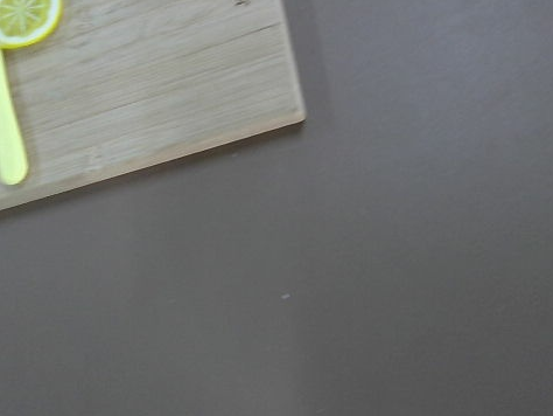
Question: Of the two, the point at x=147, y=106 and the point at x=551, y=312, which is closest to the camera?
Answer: the point at x=551, y=312

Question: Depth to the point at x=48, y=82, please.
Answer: about 15.4 inches

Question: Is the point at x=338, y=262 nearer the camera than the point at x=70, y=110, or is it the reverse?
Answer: the point at x=338, y=262

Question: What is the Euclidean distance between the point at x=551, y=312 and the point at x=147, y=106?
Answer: about 10.8 inches

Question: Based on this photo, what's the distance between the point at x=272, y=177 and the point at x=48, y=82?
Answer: about 7.2 inches

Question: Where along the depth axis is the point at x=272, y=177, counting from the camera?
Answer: about 13.6 inches

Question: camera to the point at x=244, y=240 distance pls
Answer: about 13.4 inches

